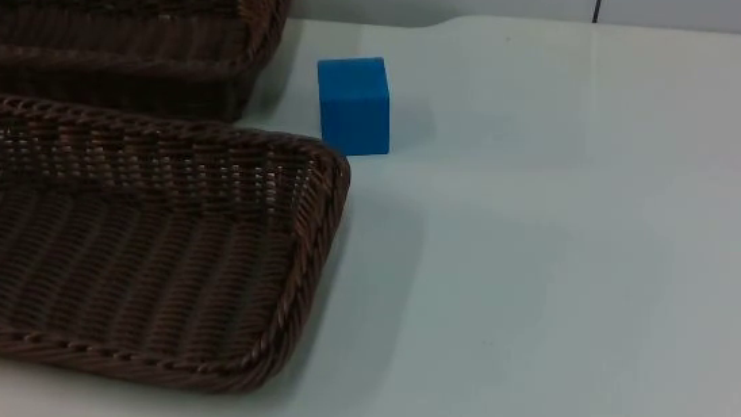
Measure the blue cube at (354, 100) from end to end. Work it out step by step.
Real size ≈ 6.6 cm
Edge pixels: (352, 60), (357, 154)
Size in the image = sqrt((357 - 352)^2 + (154 - 60)^2) = 94 px
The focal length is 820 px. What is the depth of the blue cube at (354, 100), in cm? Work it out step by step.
Distance from the camera = focal length * real size / size in the image = 820 * 6.6 / 94 = 57.6 cm
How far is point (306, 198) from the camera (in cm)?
51.5
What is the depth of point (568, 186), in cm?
58.3
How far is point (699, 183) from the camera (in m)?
0.58
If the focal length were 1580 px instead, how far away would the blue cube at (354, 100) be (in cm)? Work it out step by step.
Distance from the camera = focal length * real size / size in the image = 1580 * 6.6 / 94 = 110.9 cm
